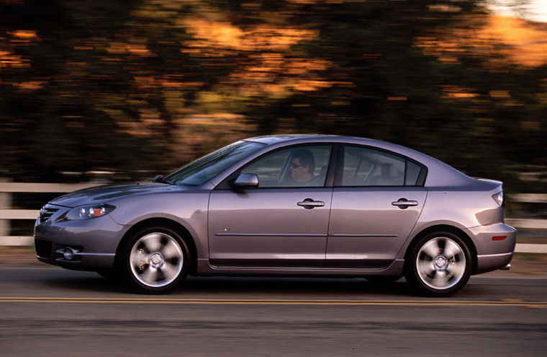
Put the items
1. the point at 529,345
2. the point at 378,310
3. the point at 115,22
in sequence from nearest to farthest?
the point at 529,345 → the point at 378,310 → the point at 115,22

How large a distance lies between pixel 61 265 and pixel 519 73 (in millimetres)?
11342

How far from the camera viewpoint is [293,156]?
16.5 m

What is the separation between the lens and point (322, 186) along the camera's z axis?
1633 centimetres

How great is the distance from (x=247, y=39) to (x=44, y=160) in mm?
3529

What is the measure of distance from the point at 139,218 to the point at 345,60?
9.80m

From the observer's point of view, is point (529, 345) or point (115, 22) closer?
point (529, 345)

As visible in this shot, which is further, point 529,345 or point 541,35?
point 541,35

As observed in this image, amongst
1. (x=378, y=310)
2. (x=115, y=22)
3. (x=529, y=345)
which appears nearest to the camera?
(x=529, y=345)

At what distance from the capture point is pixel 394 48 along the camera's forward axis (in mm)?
24391

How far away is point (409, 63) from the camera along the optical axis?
2444 centimetres

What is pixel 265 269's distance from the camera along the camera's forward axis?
15937mm

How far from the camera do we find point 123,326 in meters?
13.0

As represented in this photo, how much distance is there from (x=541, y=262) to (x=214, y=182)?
29.3ft

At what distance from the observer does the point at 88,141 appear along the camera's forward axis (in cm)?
2425

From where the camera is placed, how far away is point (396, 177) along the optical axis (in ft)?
55.2

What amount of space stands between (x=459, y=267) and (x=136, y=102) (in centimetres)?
899

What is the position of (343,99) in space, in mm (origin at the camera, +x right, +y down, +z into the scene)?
(1033, -1165, 25094)

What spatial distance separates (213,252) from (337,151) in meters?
1.83

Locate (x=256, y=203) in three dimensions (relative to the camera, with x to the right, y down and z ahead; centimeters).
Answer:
(-16, 23, 1580)

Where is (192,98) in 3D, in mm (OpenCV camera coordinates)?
(-1180, -1165, 24859)

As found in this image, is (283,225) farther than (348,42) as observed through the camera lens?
No

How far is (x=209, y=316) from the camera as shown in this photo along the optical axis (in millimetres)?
13914
